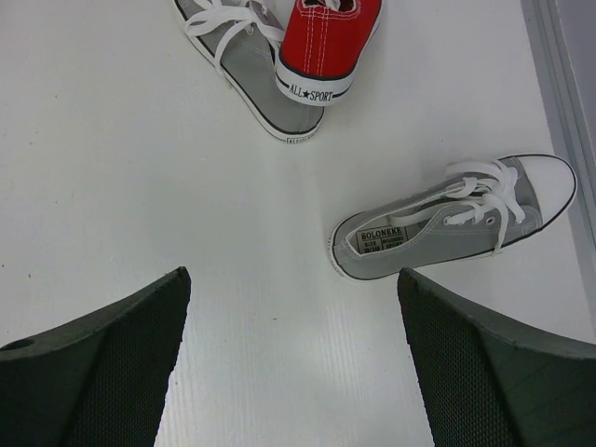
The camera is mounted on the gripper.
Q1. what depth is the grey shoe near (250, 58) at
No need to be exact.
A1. 35 cm.

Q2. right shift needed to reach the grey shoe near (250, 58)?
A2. No.

